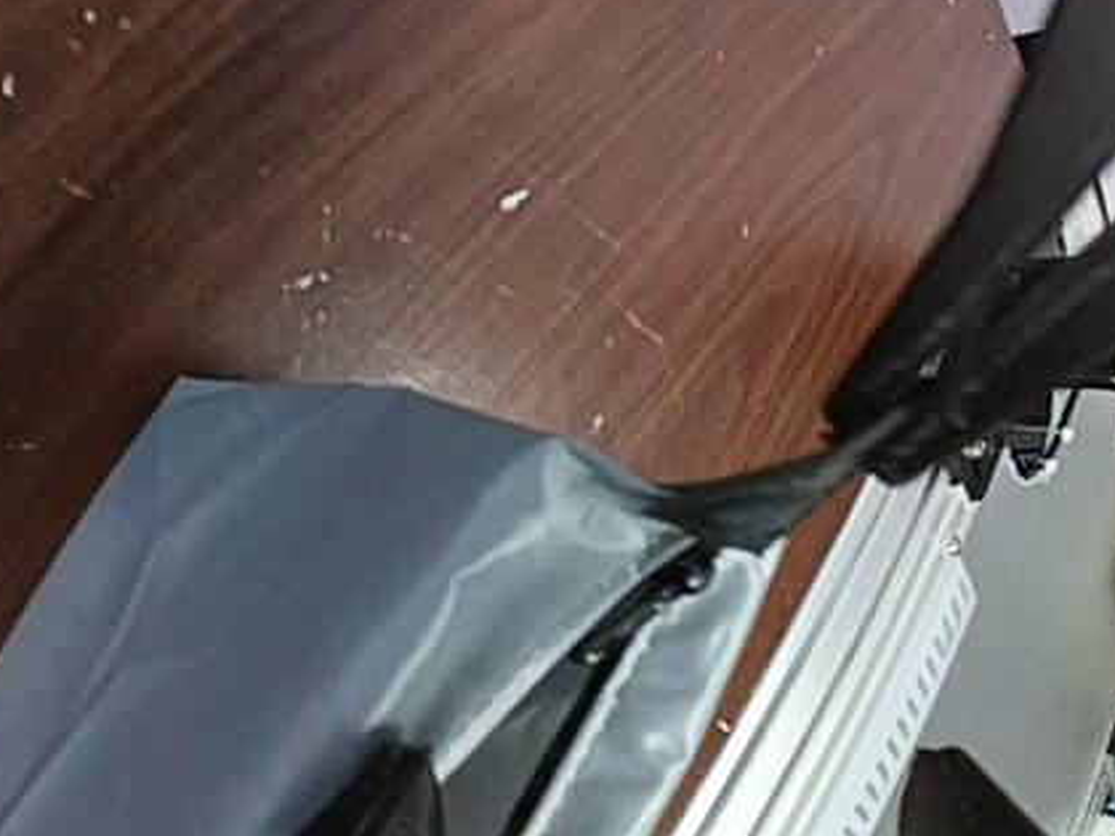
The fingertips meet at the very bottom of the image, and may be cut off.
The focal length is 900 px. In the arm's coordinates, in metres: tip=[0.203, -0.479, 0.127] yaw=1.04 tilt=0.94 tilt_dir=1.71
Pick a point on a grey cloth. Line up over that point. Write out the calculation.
Grey cloth: pixel (307, 573)
Spot straight below the gripper: (546, 747)
Gap right in the image ≈ -0.023 m
Gap up in the image ≈ 0.022 m
Image right, in the arm's axes = (cos(yaw), sin(yaw)) = (cos(1.04), sin(1.04)) = (0.506, 0.862)
Image up, in the arm's axes = (-sin(yaw), cos(yaw)) = (-0.862, 0.506)
Move = gap right * image right + gap up * image up = -0.023 * (0.506, 0.862) + 0.022 * (-0.862, 0.506) = (-0.031, -0.009) m
Target = tip + move = (0.203, -0.479) + (-0.031, -0.009) = (0.172, -0.488) m
Distance to move = sqrt((-0.031)^2 + (-0.009)^2) = 0.032 m
Lined up before moving (within 0.02 m)? 0.032 >= 0.02, so no
